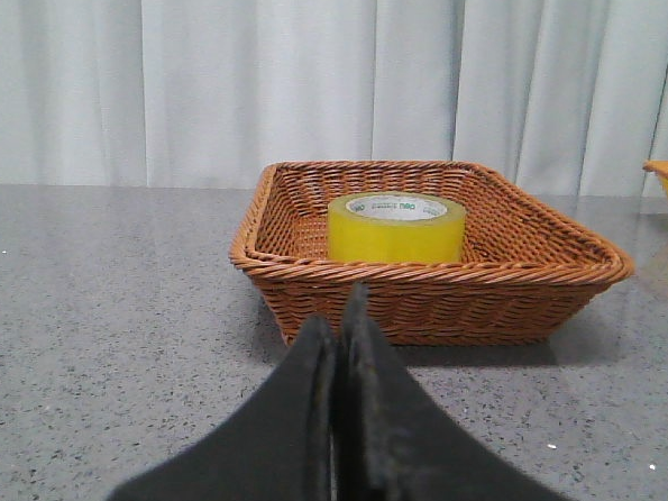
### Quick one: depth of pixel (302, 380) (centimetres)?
9.2 cm

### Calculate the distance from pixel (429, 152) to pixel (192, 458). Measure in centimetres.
74.2 cm

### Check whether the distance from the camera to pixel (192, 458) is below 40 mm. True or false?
false

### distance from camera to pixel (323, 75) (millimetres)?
735 mm

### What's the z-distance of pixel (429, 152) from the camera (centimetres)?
77.5 cm

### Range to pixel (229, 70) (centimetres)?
73.4 cm

